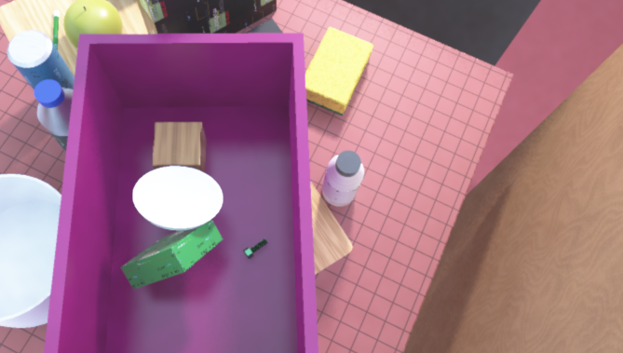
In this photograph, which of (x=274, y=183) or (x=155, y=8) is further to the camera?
(x=274, y=183)

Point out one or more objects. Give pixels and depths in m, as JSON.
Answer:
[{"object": "can", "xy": [38, 59], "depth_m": 0.691}, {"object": "bowl", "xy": [177, 197], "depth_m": 0.712}, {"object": "cube", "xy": [179, 145], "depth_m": 0.741}, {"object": "sponge", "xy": [336, 70], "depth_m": 0.823}]

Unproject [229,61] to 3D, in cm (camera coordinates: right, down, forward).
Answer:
(-10.2, -14.2, 71.5)

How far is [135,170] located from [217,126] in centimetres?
12.8

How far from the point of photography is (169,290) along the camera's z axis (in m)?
0.739

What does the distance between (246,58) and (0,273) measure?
0.412 meters

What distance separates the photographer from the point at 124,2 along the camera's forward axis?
2.891 ft

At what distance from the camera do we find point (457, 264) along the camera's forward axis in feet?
3.631

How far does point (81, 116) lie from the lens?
631 mm

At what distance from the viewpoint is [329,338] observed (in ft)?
2.414

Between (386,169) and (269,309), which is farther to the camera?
(386,169)

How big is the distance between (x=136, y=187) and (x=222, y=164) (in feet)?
0.490

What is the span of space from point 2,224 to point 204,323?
29.5 centimetres

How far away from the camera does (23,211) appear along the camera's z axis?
0.760m

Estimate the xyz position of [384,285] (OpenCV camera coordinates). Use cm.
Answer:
(9.5, 14.2, 76.3)

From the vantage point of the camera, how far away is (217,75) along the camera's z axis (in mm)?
746

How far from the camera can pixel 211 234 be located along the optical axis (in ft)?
2.239
